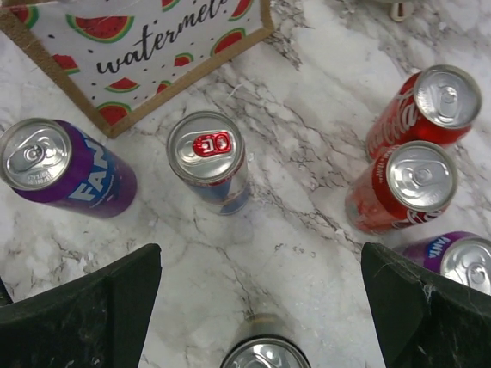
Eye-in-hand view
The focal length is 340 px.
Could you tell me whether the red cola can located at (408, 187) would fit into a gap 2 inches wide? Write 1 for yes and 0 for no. 0
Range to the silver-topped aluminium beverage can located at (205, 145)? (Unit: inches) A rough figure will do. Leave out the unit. 9
